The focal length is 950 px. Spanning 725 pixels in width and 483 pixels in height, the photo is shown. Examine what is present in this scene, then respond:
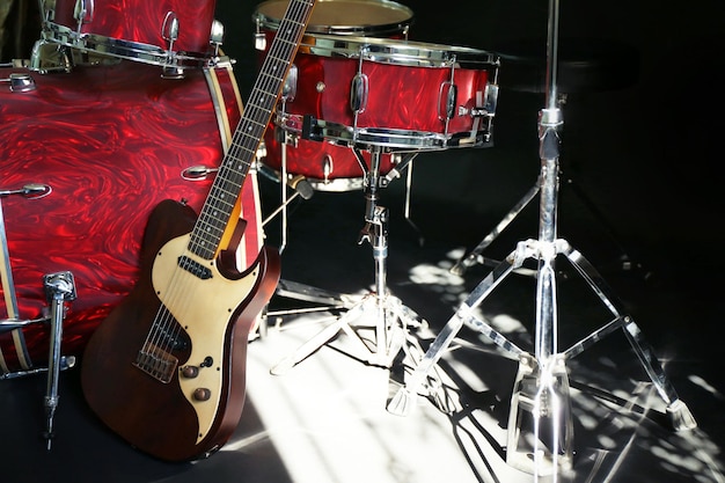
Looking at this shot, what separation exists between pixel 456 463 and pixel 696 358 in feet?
2.78

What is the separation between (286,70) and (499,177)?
171cm

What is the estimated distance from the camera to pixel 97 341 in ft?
7.58

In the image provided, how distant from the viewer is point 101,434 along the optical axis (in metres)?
2.25

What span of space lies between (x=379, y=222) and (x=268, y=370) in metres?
0.50

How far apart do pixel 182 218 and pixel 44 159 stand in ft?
1.16

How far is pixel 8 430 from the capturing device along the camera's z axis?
2250 millimetres

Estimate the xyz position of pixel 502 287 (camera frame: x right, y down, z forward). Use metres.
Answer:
(0.45, 0.15, 3.02)

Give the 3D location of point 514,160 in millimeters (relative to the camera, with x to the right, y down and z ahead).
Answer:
(593, -316, 3682)

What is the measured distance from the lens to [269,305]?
287 centimetres

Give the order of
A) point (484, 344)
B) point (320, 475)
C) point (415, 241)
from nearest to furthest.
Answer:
1. point (320, 475)
2. point (484, 344)
3. point (415, 241)

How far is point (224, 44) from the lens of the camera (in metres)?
3.91

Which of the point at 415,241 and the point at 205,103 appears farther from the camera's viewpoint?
the point at 415,241

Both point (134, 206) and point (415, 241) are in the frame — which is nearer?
point (134, 206)

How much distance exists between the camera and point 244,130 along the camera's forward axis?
7.36 feet

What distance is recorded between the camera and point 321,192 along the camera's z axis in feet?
12.5

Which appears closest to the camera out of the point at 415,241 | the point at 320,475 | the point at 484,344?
the point at 320,475

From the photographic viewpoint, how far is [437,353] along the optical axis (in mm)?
2242

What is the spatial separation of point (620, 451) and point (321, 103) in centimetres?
108

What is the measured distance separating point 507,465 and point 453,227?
1476mm

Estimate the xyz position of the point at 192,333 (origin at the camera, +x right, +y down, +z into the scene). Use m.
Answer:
(-0.38, 0.21, 2.14)

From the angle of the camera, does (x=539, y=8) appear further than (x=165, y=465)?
Yes

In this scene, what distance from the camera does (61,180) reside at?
2.28 meters
